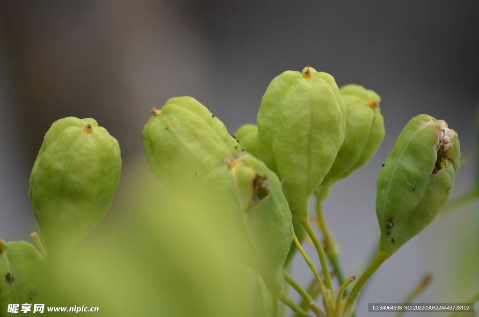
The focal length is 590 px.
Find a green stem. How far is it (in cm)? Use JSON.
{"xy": [319, 254], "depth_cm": 10.8}
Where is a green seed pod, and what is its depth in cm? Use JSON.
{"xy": [301, 132], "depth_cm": 10.1}
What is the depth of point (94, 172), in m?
0.101
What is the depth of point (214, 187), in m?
0.088
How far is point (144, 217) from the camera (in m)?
0.086
